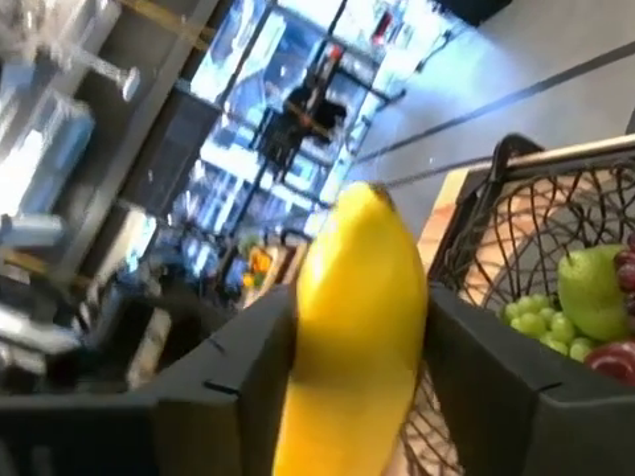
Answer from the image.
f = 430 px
For someone opposite the camera, to bring the banana at (359, 286) closer to the green apple at (593, 286), should I say move it to your right or left?
left
Does the banana at (359, 286) fail to be nearer the lens than the green apple at (593, 286)?
no
Suppose a sound pulse were emitted from the camera. Which would it hit later, the green apple at (593, 286) or the banana at (359, 286)?
the green apple
Which one, the green apple at (593, 286) or the banana at (359, 286), is not the rightmost of the two?
the banana
Suppose the picture is rotated 180 degrees. Which side of the gripper would the red fruit at (631, 360) then be on, right or left?
left
Quick one, camera's view: which side of the red fruit at (631, 360) is farther from the gripper, right or left?
right
